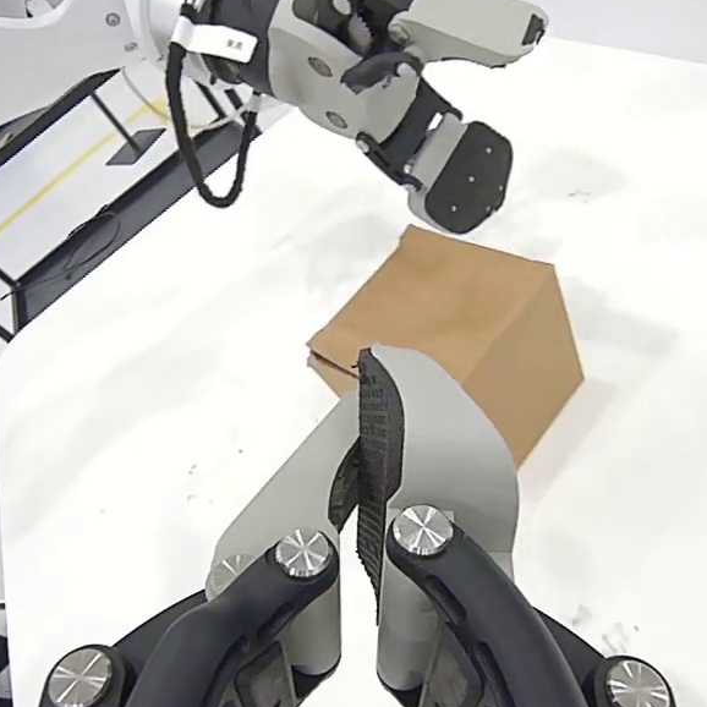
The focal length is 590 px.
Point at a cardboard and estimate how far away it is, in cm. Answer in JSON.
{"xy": [489, 316], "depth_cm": 23.6}
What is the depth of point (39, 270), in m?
1.652
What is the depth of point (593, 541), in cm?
24.8
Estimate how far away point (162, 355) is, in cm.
47.8
